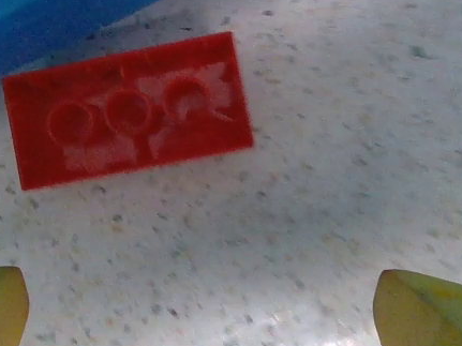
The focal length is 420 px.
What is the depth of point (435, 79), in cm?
13.1
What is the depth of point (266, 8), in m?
0.13
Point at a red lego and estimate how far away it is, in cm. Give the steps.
Location: (155, 106)
Edges: (12, 135), (242, 89)
Apparent size = sqrt((242 - 12)^2 + (135 - 89)^2) = 235 px
Actual size: about 6.3 cm
Distance from the camera = focal length * actual size / apparent size = 420 * 6.3 / 235 = 11.3 cm
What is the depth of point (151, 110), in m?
0.11
